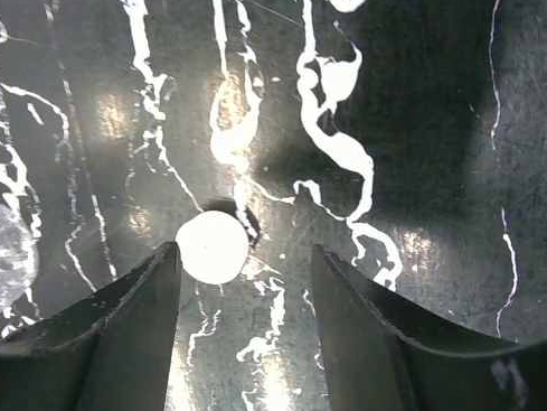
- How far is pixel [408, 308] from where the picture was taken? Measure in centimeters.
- I'd estimate 9.2 cm.
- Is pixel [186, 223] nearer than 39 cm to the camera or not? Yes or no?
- Yes
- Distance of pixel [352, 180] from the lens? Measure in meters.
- Roughly 0.172 m from the viewpoint.
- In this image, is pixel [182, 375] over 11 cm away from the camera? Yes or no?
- Yes
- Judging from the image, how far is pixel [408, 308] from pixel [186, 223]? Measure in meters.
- My estimate is 0.127 m.
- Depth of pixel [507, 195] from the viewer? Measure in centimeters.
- Roughly 15.9 cm.
